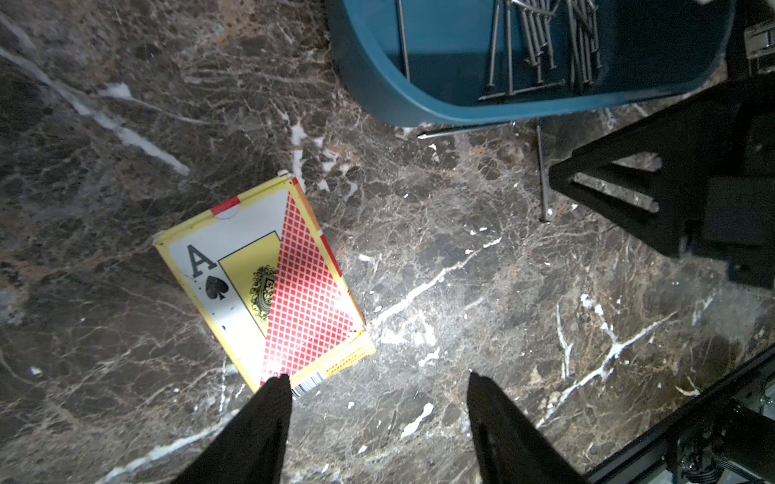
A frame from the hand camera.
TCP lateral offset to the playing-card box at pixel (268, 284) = Left: 0.056 metres
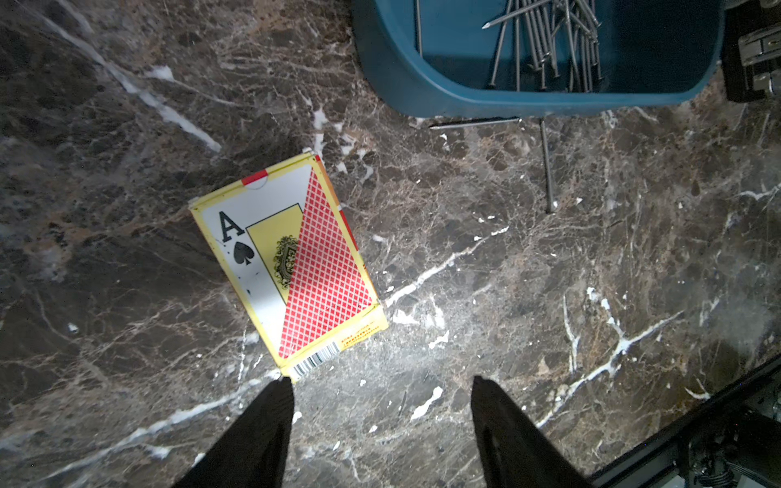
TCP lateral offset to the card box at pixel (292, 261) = Left: 0.049 metres
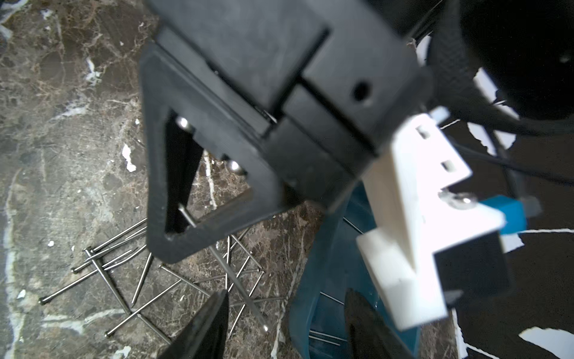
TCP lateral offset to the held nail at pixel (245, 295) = Left: 0.047 metres
